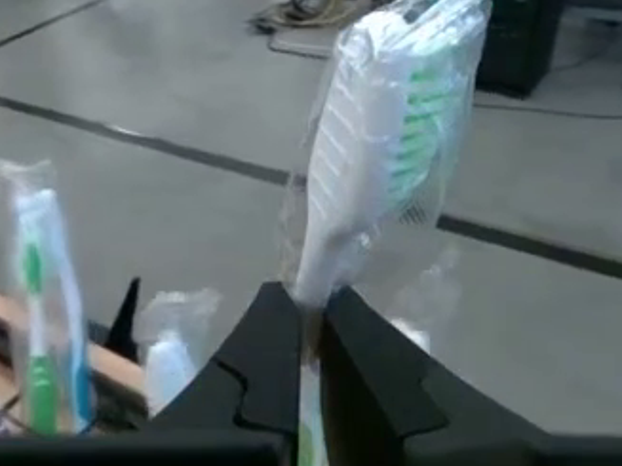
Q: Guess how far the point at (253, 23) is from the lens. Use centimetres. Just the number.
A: 327.7
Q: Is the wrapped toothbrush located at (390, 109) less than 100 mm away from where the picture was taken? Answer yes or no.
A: yes
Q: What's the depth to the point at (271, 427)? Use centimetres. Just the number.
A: 6.1
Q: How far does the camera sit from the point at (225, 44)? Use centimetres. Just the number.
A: 308.2
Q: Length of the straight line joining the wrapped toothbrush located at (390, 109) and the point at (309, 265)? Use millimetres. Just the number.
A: 27
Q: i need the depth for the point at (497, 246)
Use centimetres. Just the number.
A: 182.4
